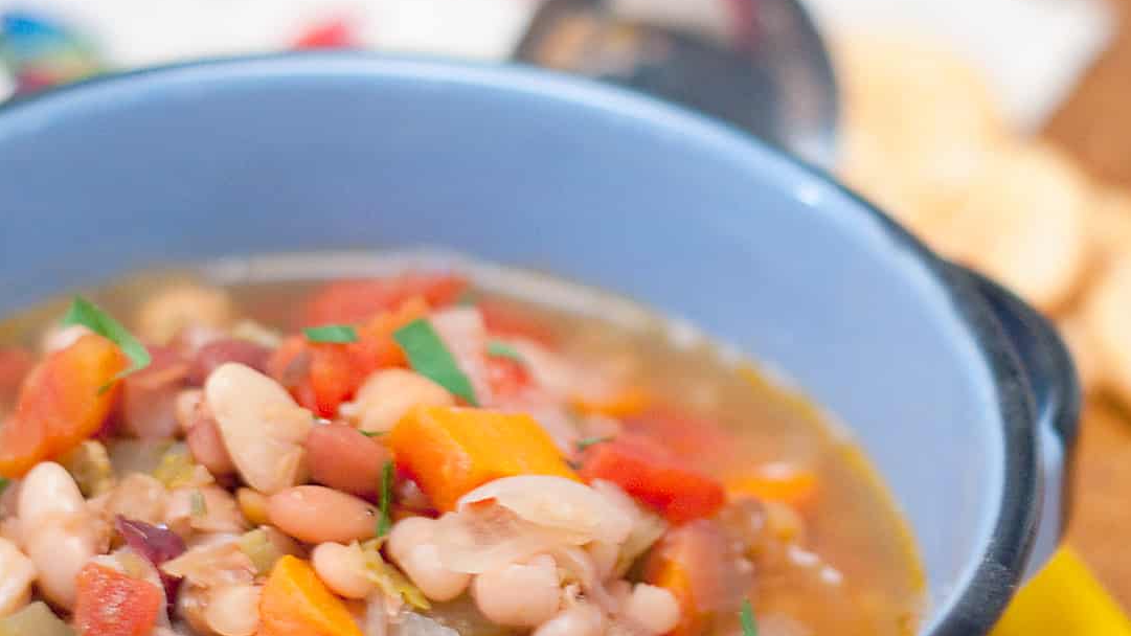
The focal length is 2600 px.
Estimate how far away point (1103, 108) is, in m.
0.499
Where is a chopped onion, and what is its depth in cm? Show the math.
Pixel: (559, 507)
Endpoints: (464, 495), (633, 523)
Span in pixels = √((633 - 464)² + (523 - 495)²) = 171 px
Physical span ≈ 2.0 cm
Distance = focal length · physical span / span in pixels = 2600 · 2.0 / 171 = 30.4 cm
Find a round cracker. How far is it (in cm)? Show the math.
Pixel: (1016, 221)
Endpoints: (939, 185), (1085, 263)
Span in pixels = √((1085 - 939)² + (263 - 185)²) = 166 px
Physical span ≈ 2.8 cm
Distance = focal length · physical span / span in pixels = 2600 · 2.8 / 166 = 43.9 cm
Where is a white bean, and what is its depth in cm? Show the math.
Pixel: (57, 529)
Endpoints: (46, 463), (68, 609)
Span in pixels = √((68 - 46)² + (609 - 463)²) = 148 px
Physical span ≈ 1.7 cm
Distance = focal length · physical span / span in pixels = 2600 · 1.7 / 148 = 29.9 cm
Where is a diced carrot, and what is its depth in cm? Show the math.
Pixel: (470, 449)
Endpoints: (392, 448), (561, 451)
Span in pixels = √((561 - 392)² + (451 - 448)²) = 169 px
Physical span ≈ 2.0 cm
Distance = focal length · physical span / span in pixels = 2600 · 2.0 / 169 = 30.8 cm
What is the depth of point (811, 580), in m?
0.341
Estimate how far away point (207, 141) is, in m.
0.368
